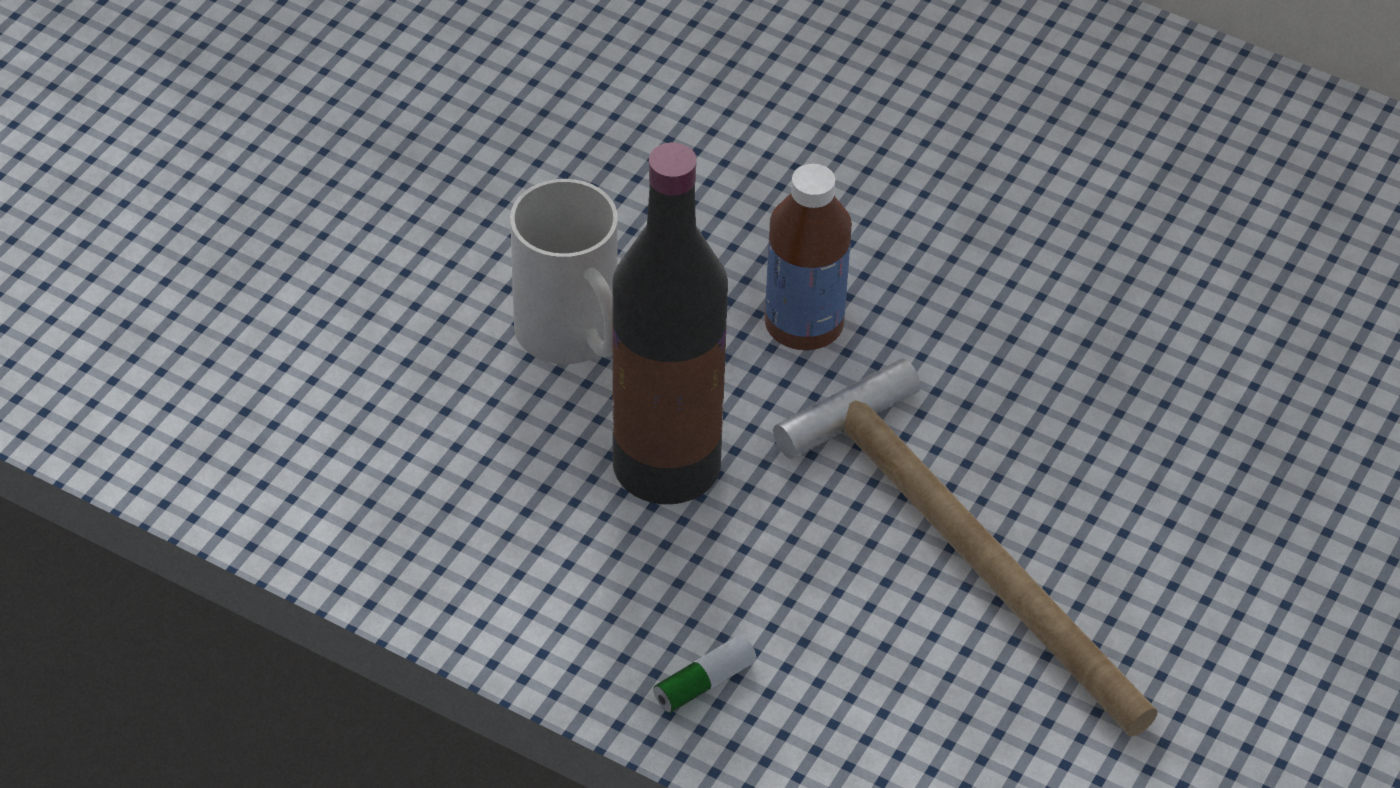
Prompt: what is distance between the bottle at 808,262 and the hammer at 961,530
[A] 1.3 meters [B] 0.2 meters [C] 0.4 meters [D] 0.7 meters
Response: B

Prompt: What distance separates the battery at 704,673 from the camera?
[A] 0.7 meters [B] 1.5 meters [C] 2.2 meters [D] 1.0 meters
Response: C

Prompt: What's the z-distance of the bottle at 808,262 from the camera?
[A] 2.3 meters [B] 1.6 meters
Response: A

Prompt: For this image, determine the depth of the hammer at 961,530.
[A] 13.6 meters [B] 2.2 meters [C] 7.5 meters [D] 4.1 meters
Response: B

